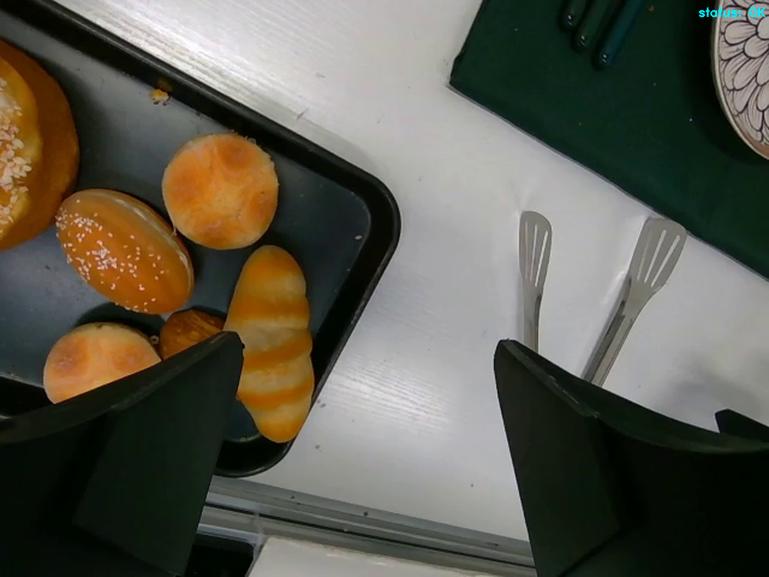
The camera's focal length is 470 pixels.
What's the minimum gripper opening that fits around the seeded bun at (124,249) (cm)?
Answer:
About 5.4 cm.
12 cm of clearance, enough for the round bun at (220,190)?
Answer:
Yes.
